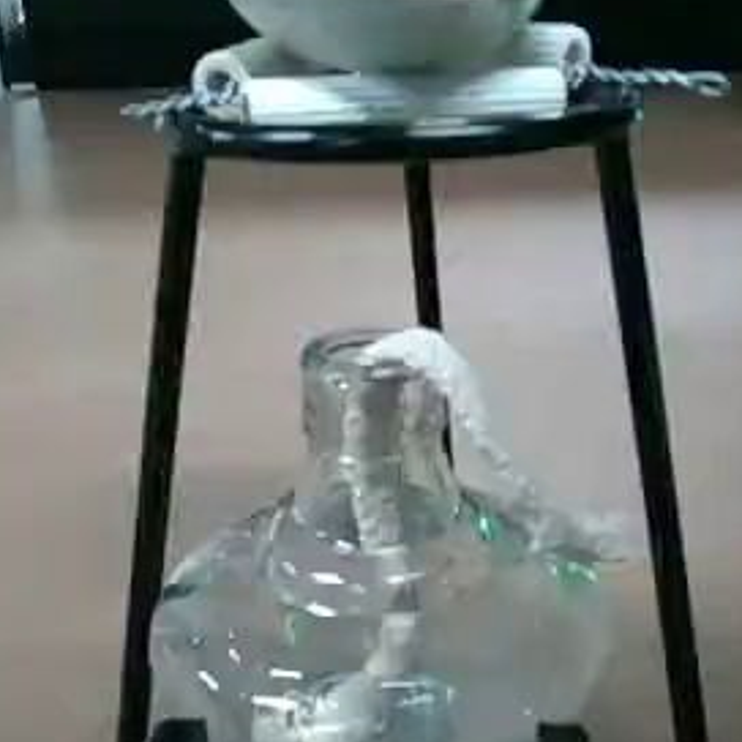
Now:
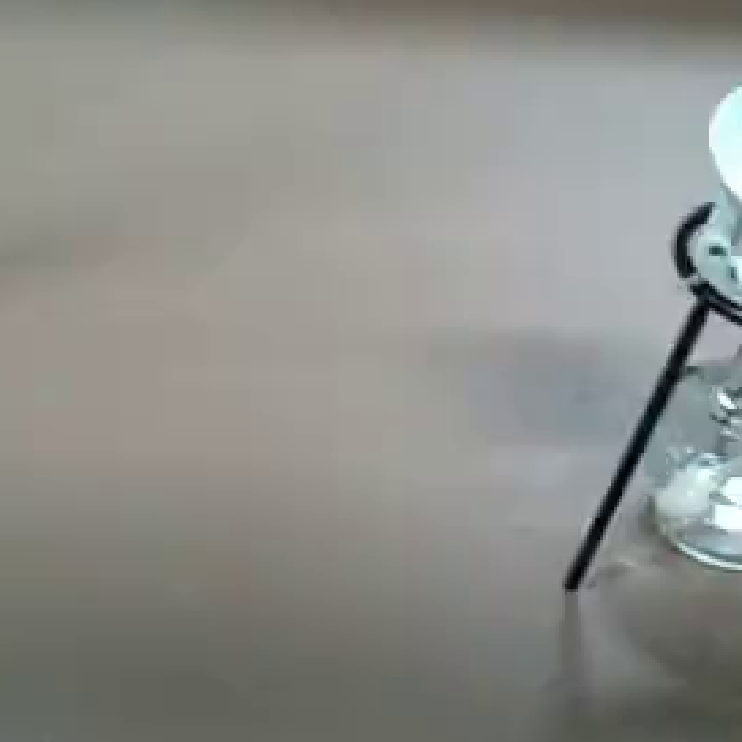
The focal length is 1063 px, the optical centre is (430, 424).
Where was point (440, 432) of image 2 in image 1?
out of view
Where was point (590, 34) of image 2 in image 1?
[353, 210]
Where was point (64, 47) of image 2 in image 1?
out of view
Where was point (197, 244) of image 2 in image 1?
out of view
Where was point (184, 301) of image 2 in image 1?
out of view
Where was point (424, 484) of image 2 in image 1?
out of view
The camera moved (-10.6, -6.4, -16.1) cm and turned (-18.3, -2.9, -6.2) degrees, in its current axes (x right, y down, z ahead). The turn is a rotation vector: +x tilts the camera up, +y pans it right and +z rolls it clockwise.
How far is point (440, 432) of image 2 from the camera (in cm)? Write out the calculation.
Same point in image 1: out of view, so can't triangulate
Depth ~ 44.4 cm
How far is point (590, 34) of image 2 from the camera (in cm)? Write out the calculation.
Same point in image 1: (353, 210)
Lens distortion: small
Without the rotation = (353, 210) rotated by (18.3, 2.9, 6.2) degrees = (447, -186)
Parallax in y = -186 - 34 = -220 px
Pixels from centre = -186 - 424 = -610 px
Depth = (focal length * move down - pixels from centre * move ahead) / parallax = (1063 * (-6.4) - (-610) * (-16.1)) / (-220) = (-6803.2 - 9821) / (-220) = -16624.2 / (-220) = 75.6 cm
